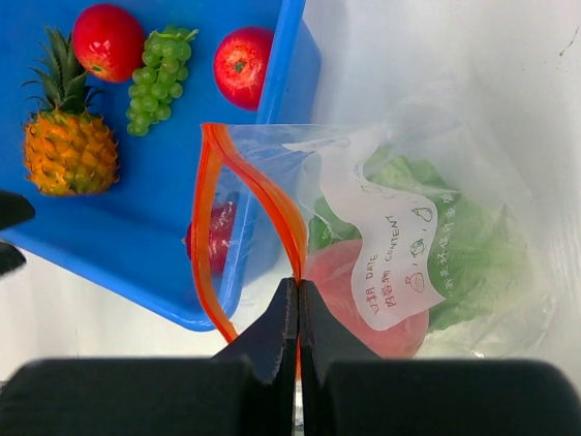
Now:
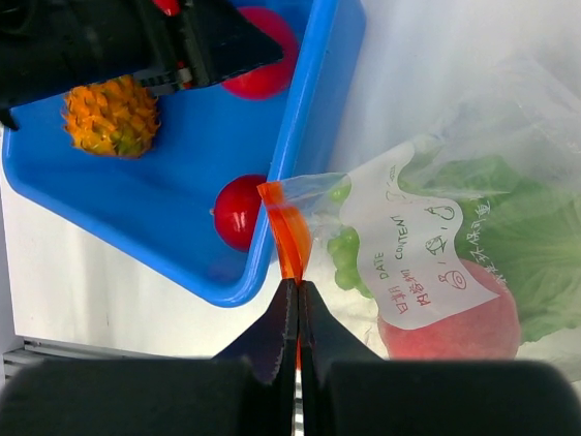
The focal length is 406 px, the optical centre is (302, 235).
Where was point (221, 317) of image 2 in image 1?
[198, 343]
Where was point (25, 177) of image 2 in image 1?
out of view
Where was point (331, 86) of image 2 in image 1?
[291, 119]
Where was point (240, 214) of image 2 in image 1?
[213, 241]
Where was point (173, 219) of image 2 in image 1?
[144, 249]
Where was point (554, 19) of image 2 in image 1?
[483, 58]
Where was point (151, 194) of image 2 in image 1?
[121, 226]
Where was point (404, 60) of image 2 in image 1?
[357, 94]
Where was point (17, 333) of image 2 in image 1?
out of view
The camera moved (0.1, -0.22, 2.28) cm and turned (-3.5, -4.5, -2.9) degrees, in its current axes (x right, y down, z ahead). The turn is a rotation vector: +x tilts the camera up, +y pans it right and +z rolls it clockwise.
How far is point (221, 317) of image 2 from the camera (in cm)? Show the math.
Same point in image 1: (198, 343)
Lens distortion: small
Without the rotation = (198, 343) rotated by (3.5, 4.5, 2.9) degrees = (228, 311)
Parallax in x = 228 − 221 = 7 px, too small to triangulate
Depth ≈ 49.0 cm
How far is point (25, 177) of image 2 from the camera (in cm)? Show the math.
Same point in image 1: out of view, so can't triangulate
Depth ≈ 47.1 cm
